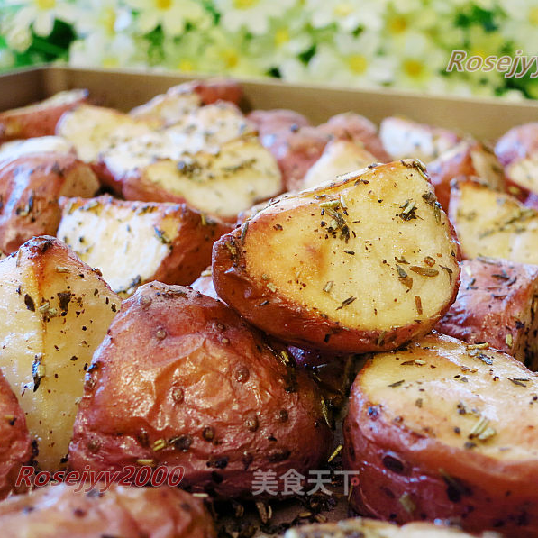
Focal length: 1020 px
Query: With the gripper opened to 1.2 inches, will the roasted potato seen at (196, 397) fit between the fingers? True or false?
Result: false
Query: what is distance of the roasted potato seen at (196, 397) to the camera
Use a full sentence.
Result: The camera depth at the roasted potato seen at (196, 397) is 6.9 inches.
